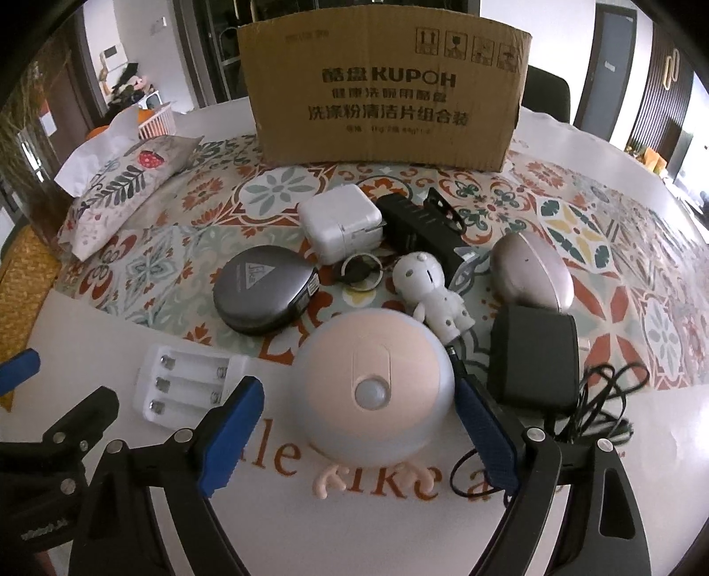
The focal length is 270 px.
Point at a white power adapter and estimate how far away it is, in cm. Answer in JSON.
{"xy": [341, 225], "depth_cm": 14.9}
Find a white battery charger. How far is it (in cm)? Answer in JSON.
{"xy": [186, 385], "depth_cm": 12.7}
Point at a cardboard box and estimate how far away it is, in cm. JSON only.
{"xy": [385, 89], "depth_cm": 16.6}
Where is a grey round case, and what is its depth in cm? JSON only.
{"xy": [266, 288], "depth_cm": 13.1}
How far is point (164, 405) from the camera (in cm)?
12.1
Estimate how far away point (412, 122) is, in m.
0.191
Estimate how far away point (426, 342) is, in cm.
10.7
